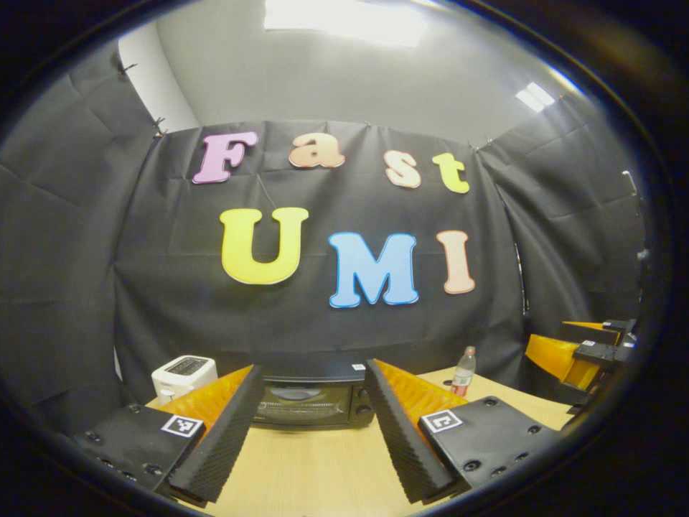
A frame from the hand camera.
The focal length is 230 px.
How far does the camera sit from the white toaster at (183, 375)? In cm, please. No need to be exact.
42 cm

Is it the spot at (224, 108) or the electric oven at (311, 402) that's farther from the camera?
The spot at (224, 108)

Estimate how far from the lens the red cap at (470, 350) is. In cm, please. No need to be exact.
61 cm

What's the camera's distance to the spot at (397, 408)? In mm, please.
83 mm

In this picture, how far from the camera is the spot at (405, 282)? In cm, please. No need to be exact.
93 cm

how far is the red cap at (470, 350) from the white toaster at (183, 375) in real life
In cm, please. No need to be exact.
86 cm

